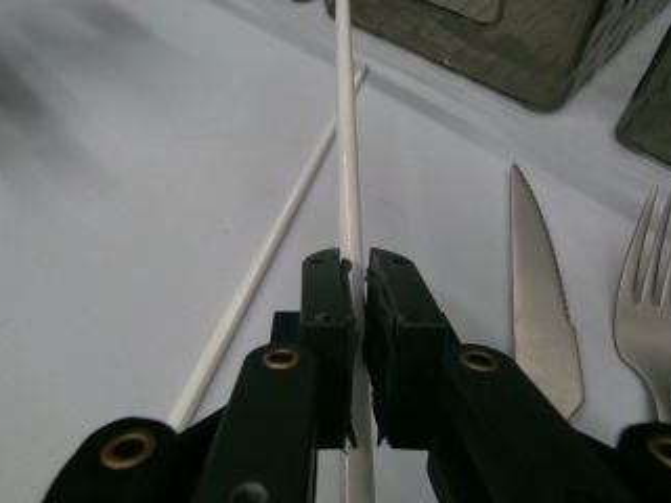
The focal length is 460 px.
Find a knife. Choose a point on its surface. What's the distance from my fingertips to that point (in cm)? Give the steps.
Where the fingertips would meet: at (343, 278), depth ≈ 11.2 cm
Knife: at (548, 355), depth ≈ 15.3 cm
Forward = object depth - fingertip depth = 15.3 - 11.2 = 4.1 cm
Right of the fingertips ≈ 7.3 cm
Down from the fingertips ≈ 2.9 cm
Distance = sqrt(forward^2 + right^2 + down^2) = sqrt(4.1^2 + 7.3^2 + 2.9^2) = 8.9 cm
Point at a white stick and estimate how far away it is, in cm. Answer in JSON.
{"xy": [217, 346], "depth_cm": 17.8}
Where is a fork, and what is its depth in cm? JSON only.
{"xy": [655, 313], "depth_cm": 15.4}
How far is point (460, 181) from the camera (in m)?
0.197
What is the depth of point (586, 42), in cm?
17.7
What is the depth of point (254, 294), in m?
0.187
